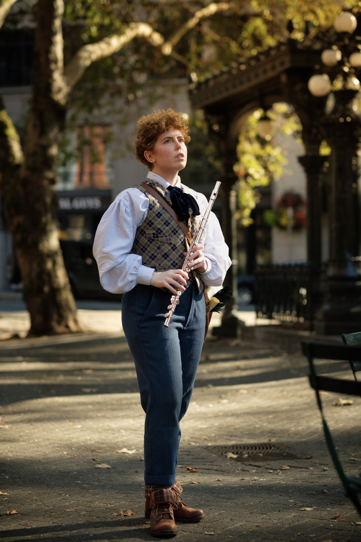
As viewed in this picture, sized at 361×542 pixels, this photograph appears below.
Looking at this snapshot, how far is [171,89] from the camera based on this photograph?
19047mm

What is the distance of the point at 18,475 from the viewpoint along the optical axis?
421cm

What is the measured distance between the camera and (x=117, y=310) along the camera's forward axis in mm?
19438

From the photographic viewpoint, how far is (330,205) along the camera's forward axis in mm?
10094

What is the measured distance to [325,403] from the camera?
6.41 metres

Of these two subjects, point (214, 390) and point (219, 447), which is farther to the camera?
point (214, 390)

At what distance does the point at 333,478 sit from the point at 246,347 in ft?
22.0

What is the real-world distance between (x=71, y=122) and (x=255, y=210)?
48.1 ft

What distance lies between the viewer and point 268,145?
700 inches

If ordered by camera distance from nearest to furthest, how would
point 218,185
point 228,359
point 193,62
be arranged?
point 218,185
point 228,359
point 193,62

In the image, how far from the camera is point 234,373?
327 inches

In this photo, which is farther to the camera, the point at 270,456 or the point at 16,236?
the point at 16,236

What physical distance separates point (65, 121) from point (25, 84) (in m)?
21.3

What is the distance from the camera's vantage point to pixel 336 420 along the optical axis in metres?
5.68

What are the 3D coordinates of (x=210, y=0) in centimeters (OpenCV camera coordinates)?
(89, -808, 1984)

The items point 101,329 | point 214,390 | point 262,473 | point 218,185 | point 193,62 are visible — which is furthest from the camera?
point 193,62

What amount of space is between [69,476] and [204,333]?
144 centimetres

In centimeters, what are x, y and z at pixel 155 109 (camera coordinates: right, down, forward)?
(-14, -89, 368)

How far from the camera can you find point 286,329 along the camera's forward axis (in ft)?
36.6

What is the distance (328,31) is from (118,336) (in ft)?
20.5

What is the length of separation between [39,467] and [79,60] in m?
10.2

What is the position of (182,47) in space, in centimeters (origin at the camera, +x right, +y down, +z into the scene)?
(7, -691, 2053)
